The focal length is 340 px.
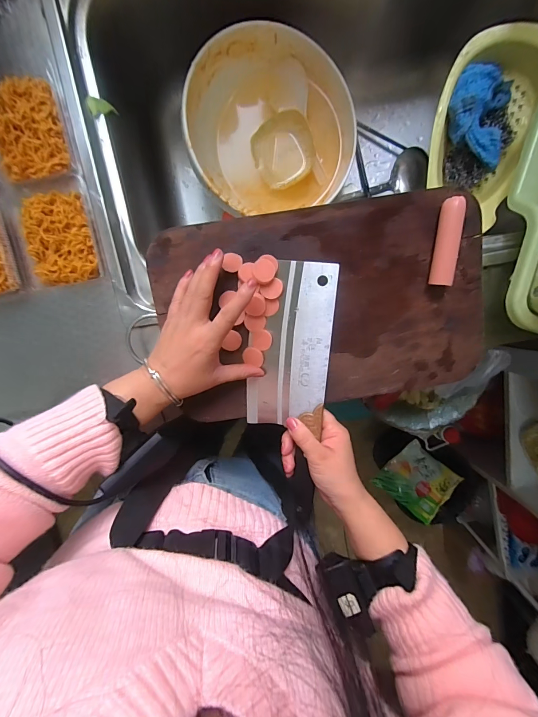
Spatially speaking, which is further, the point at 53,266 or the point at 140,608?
the point at 53,266

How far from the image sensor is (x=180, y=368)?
0.329 metres

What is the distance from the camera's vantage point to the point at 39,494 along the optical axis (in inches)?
10.37

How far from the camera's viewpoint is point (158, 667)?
16.1 cm

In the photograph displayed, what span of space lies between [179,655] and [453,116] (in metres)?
0.590

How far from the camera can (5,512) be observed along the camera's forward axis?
241mm

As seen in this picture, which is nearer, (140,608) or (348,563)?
(140,608)

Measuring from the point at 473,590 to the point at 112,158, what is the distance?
1.627m

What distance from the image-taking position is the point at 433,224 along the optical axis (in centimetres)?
35.9

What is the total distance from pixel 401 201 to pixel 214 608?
390 mm

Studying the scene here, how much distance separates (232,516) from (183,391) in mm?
131

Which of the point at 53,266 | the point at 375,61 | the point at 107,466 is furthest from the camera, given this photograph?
the point at 375,61

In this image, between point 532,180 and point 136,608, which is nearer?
point 136,608

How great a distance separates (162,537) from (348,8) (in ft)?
2.233

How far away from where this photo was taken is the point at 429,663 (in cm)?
28.6

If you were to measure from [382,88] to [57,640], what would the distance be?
0.737m

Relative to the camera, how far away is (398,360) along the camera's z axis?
39.1 cm

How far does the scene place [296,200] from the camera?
0.528 m

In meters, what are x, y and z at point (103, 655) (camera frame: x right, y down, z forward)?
(-0.079, 0.142, 0.161)

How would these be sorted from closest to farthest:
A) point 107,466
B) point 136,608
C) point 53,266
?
point 136,608 → point 107,466 → point 53,266

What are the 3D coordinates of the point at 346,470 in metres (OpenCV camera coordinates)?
(0.082, 0.118, 0.354)

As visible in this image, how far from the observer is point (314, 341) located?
36.3cm

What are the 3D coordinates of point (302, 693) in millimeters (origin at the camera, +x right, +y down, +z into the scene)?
(16, 167, 169)
